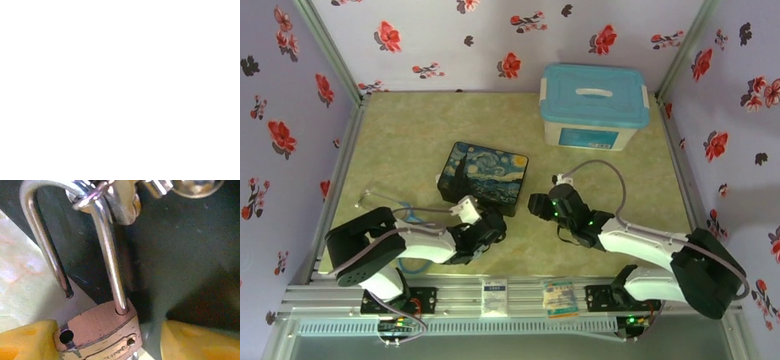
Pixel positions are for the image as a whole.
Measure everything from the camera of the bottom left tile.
(1) Lateral shift needed to align the end effector with the padlock @ x=97, y=338? Answer in a sentence.
Solution: Measured sideways from the fingers, the position of the padlock @ x=97, y=338 is 0.4 centimeters to the left.
